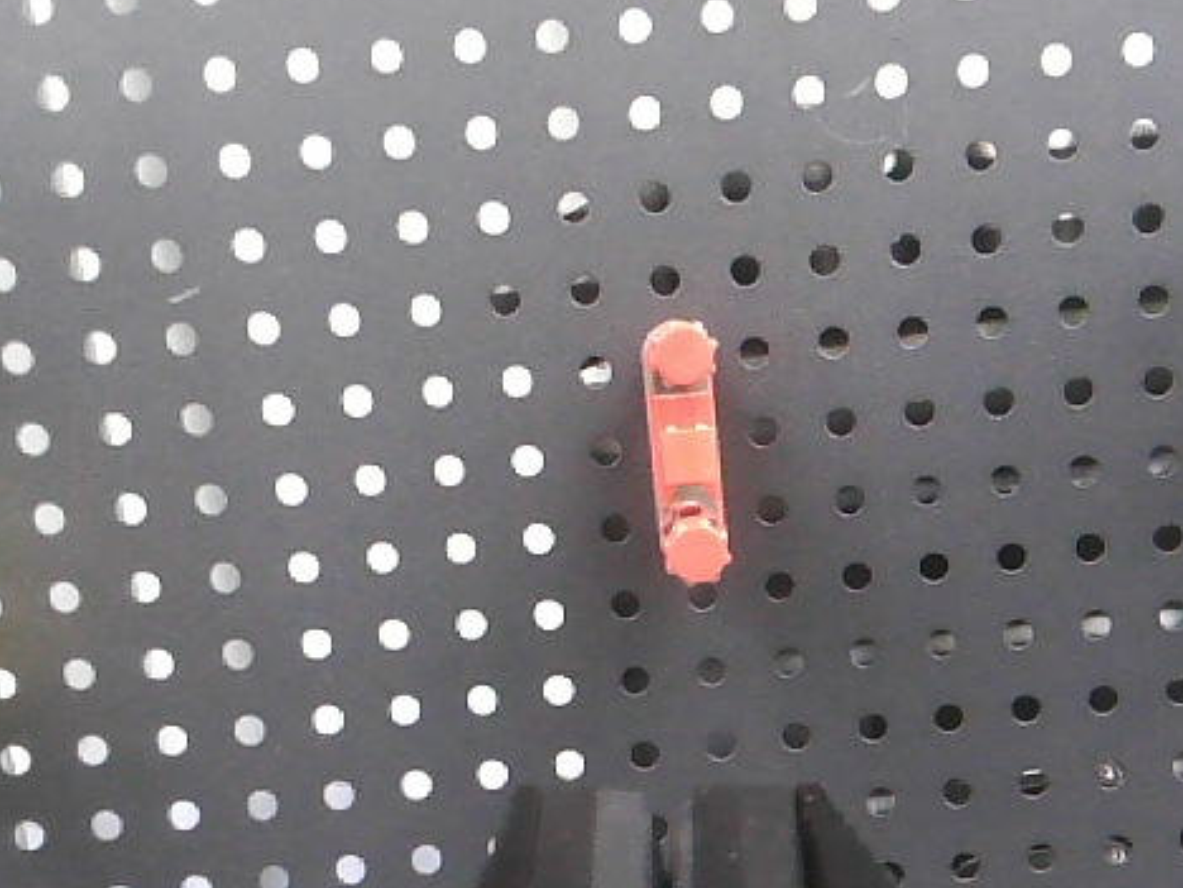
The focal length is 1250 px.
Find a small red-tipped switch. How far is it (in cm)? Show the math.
Position in the image: (681, 352)
Edge pixels: (677, 322), (693, 582)
Span in pixels = √((693 − 677)² + (582 − 322)²) = 260 px
Real span ≈ 4.7 cm
Distance from the camera = focal length × real span ÷ span in pixels = 1250 × 4.7 ÷ 260 = 22.6 cm
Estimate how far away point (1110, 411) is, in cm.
25.9
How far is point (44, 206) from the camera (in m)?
0.252
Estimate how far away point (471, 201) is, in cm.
25.2
